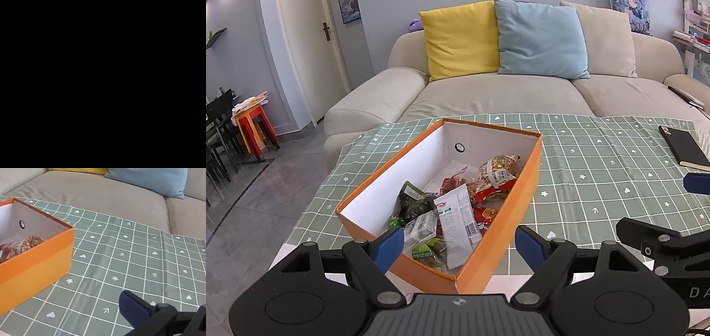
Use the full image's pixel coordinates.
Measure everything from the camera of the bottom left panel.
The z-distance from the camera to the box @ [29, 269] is 13.5 in.
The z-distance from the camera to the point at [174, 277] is 20.3 in.
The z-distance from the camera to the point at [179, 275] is 20.7 in.
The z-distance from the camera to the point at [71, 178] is 40.1 in.
